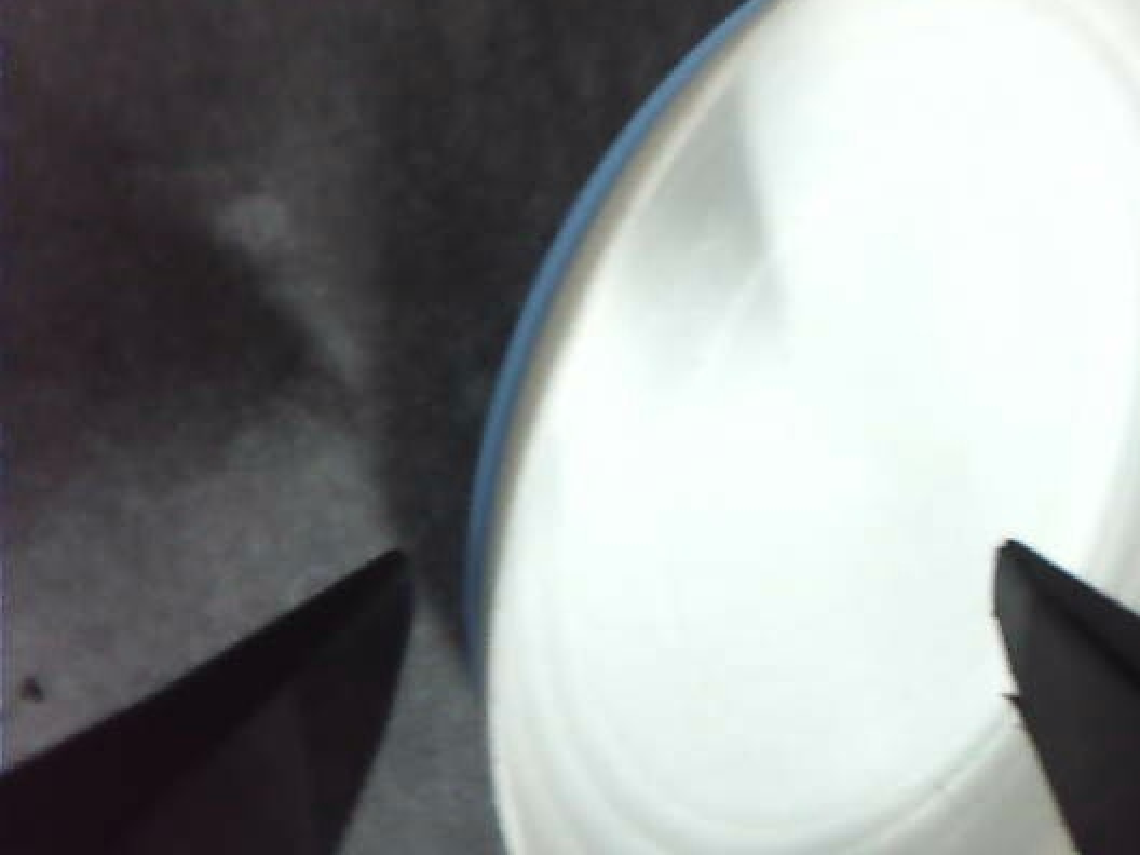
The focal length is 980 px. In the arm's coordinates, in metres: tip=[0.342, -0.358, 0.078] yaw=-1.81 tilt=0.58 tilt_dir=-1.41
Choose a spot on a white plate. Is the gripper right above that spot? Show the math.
White plate: pixel (933, 283)
Going straight down, the gripper lands at: (582, 491)
Gap right in the picture ≈ 0.076 m
Gap up in the picture ≈ 0.030 m
Picture right, in the arm's axes = (cos(yaw), sin(yaw)) = (cos(-1.81), sin(-1.81)) = (-0.237, -0.972)
Picture up, in the arm's axes = (-sin(yaw), cos(yaw)) = (0.972, -0.237)
Move = gap right × picture right + gap up × picture up = 0.076 × (-0.237, -0.972) + 0.030 × (0.972, -0.237) = (0.011, -0.081) m
Goal = tip + move = (0.342, -0.358) + (0.011, -0.081) = (0.353, -0.439) m
Length of the move = √(0.011² + (-0.081)²) = 0.082 m
Lined up (within 0.02 m)? 0.082 ≥ 0.02, so no
